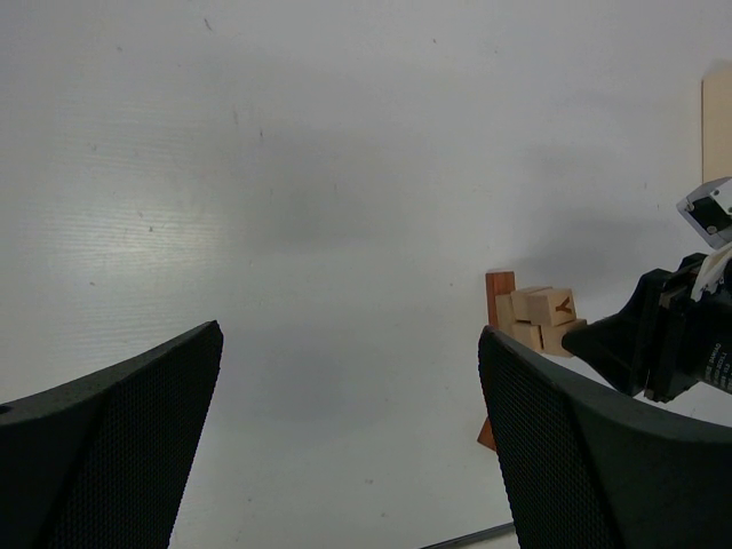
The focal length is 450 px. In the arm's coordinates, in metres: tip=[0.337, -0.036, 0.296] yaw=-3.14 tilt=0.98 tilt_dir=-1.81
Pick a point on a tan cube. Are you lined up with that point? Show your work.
Tan cube: at (550, 305)
Spot straight below the gripper: (255, 312)
Error right in the image ≈ 0.255 m
Error up in the image ≈ 0.011 m
Image right, in the arm's axes = (cos(yaw), sin(yaw)) = (cos(-3.14), sin(-3.14)) = (-1.000, -0.002)
Image up, in the arm's axes = (-sin(yaw), cos(yaw)) = (0.002, -1.000)
Move = error right × image right + error up × image up = 0.255 × (-1.000, -0.002) + 0.011 × (0.002, -1.000) = (-0.255, -0.012) m
Goal = tip + move = (0.337, -0.036) + (-0.255, -0.012) = (0.082, -0.048) m
Length of the move = √((-0.255)² + (-0.012)²) = 0.255 m
Lined up (within 0.02 m)? 0.255 ≥ 0.02, so no
